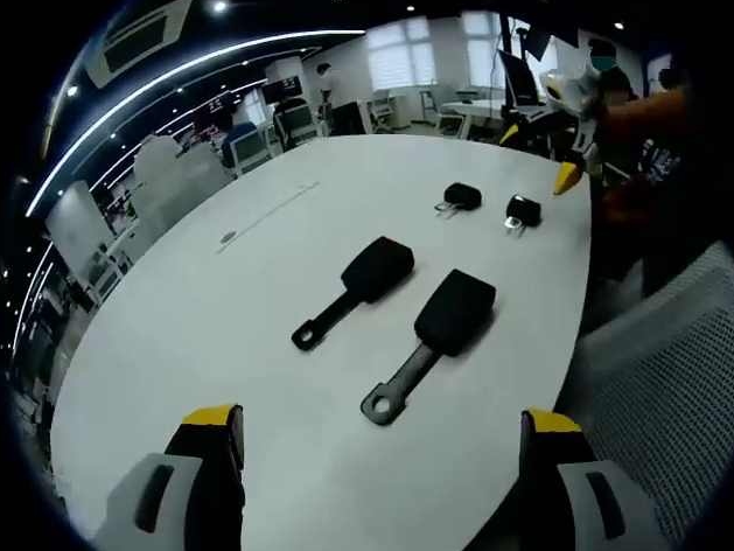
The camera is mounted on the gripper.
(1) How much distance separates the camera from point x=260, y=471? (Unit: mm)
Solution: around 158 millimeters
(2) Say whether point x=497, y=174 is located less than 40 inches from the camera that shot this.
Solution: yes
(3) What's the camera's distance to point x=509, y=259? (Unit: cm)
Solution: around 26.7 centimeters
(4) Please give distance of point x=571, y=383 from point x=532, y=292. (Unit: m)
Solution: around 0.110 meters
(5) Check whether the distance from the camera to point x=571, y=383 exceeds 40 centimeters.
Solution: no
